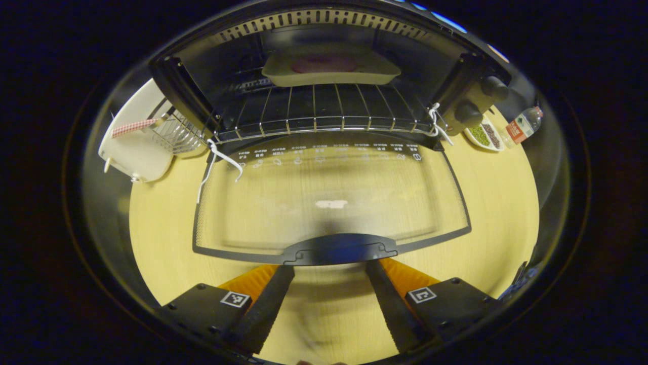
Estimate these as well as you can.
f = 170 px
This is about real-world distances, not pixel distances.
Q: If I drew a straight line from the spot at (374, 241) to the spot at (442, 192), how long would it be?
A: 129 mm
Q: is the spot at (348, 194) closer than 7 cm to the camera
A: no
